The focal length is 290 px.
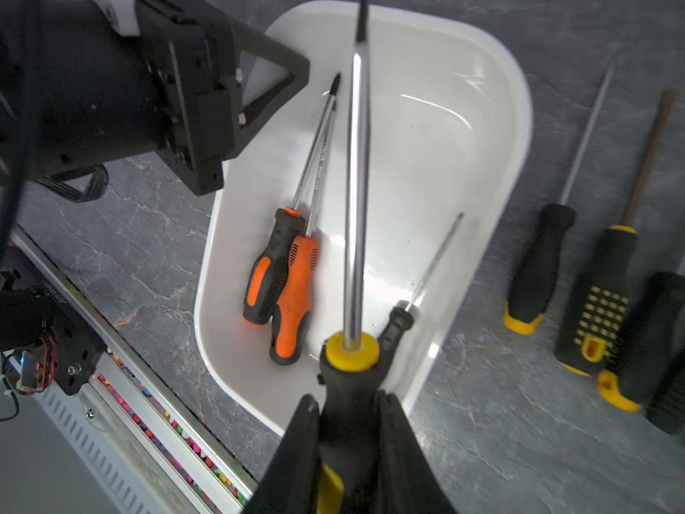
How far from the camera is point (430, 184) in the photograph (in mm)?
230

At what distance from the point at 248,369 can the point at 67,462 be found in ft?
0.977

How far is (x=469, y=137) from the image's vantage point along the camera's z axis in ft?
0.710

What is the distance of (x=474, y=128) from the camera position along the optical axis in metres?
0.214

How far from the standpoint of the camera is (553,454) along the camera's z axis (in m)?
0.211

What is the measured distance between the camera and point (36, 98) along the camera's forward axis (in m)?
0.092

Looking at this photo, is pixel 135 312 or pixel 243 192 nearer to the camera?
pixel 243 192

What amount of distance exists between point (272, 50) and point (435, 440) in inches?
10.80

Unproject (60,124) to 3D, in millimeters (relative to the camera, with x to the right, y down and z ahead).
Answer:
(-98, -43, 99)

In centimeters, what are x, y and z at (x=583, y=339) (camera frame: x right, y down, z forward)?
(15.4, 4.9, 18.4)

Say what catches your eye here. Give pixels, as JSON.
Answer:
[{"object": "long screwdriver", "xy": [356, 200]}]

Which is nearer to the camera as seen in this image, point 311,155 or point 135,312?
point 311,155

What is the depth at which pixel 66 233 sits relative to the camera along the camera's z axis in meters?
0.348

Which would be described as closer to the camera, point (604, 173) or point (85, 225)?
point (604, 173)

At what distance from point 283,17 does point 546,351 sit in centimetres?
27.2

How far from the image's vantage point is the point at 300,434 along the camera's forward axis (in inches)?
2.97

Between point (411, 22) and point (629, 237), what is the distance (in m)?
0.187

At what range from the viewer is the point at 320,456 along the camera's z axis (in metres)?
0.088
